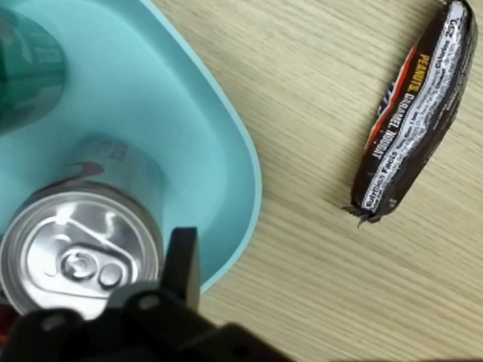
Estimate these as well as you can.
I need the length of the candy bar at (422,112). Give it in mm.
Estimated 114 millimeters.
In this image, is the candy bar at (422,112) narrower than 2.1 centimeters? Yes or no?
No.
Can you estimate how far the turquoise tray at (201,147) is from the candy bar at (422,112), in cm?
Just about 11.5 centimeters.
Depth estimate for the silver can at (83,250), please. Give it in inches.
I'd say 7.3 inches.
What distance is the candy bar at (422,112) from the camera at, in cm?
It's 27.3 centimeters away.
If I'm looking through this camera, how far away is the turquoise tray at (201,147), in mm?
290 millimeters, roughly.
